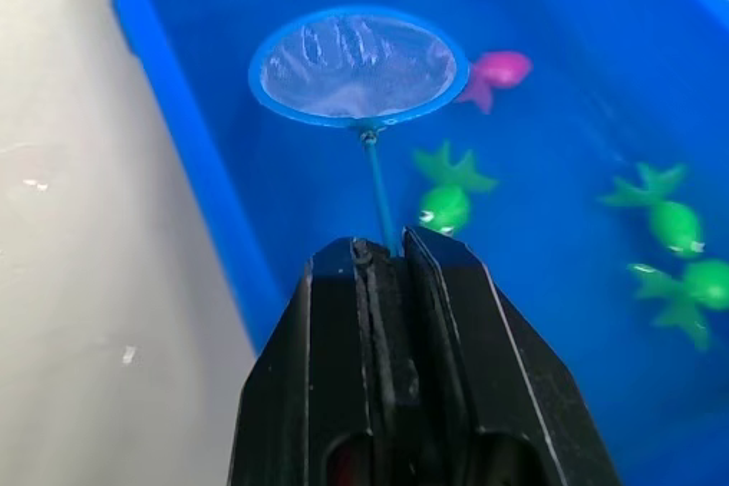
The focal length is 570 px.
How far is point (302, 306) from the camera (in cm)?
6.9
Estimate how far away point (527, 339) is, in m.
0.064
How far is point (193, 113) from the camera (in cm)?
17.8
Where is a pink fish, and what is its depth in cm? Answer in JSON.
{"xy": [501, 69], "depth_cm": 23.1}
